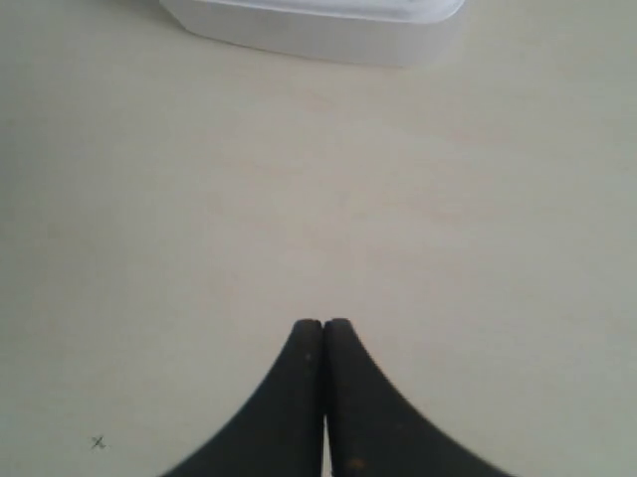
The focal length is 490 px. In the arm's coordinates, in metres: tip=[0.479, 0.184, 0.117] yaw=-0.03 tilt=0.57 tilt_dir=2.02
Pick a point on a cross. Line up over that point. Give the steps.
Cross: pixel (97, 441)
Going straight down, the gripper lands at: (393, 321)
Offset right in the picture ≈ -0.178 m
Offset up in the picture ≈ -0.076 m
Picture right, in the arm's axes = (cos(yaw), sin(yaw)) = (cos(-0.03), sin(-0.03)) = (1.000, -0.030)
Picture up, in the arm's axes = (-sin(yaw), cos(yaw)) = (0.030, 1.000)
Move = offset right · picture right + offset up · picture up = -0.178 · (1.000, -0.030) + (-0.076) · (0.030, 1.000) = (-0.180, -0.071) m
New position = tip + move = (0.479, 0.184) + (-0.180, -0.071) = (0.299, 0.113) m
Length of the move = √((-0.180)² + (-0.071)²) = 0.193 m
Lined up before the move (within 0.02 m)? 0.193 ≥ 0.02, so no
